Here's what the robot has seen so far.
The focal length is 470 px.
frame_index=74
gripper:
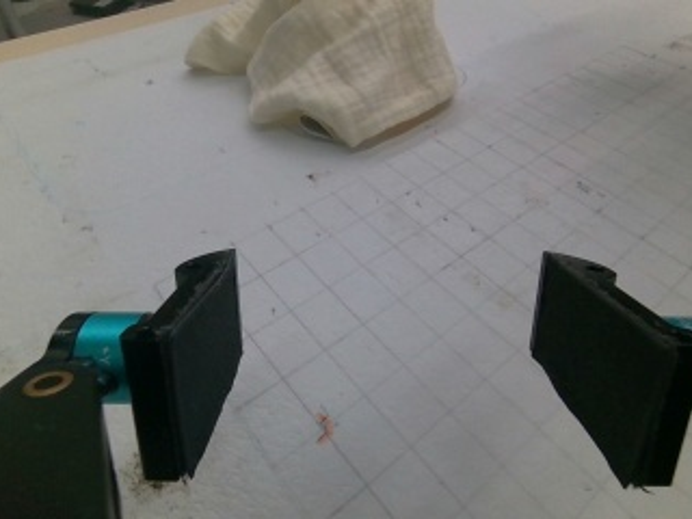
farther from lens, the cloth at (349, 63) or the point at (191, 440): The cloth at (349, 63)
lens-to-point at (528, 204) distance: 24.2 cm
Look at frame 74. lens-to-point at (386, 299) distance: 19.9 cm
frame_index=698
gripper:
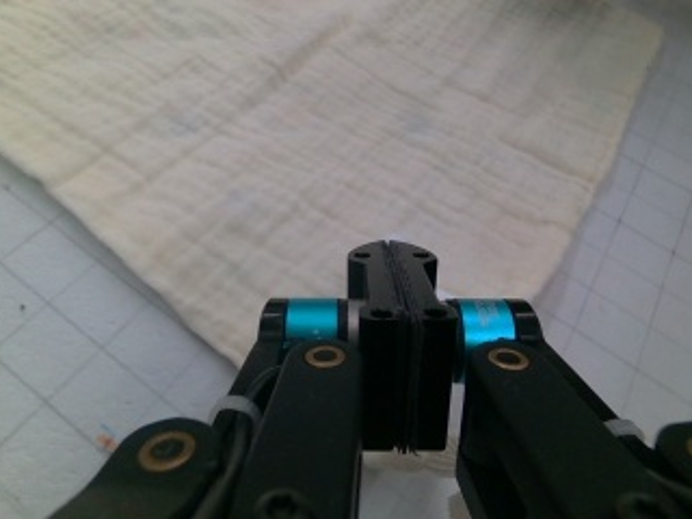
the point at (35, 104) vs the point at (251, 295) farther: The point at (35, 104)
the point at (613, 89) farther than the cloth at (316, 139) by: 4.5 cm
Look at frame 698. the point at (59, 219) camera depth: 16.0 cm
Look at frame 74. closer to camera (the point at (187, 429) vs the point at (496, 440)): The point at (187, 429)
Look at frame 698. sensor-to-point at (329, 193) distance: 18.1 cm
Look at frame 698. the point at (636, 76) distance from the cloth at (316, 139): 18.1 cm
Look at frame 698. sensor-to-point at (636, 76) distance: 24.8 cm
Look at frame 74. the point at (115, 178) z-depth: 25.0 cm
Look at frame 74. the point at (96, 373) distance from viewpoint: 7.0 cm
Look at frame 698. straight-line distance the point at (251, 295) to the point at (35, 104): 12.1 cm
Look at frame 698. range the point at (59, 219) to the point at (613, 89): 25.9 cm
